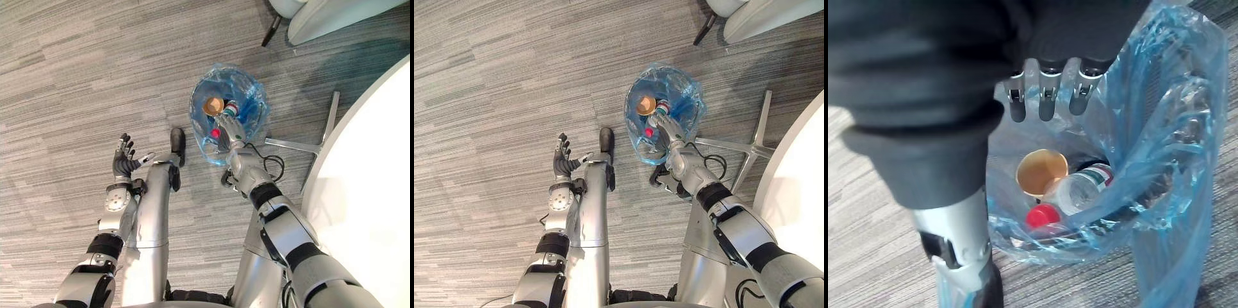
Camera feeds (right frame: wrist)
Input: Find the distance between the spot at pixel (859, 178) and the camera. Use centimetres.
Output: 81.6 cm.
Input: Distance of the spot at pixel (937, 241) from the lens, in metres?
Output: 0.074 m.
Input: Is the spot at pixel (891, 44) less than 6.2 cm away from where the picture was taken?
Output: Yes.
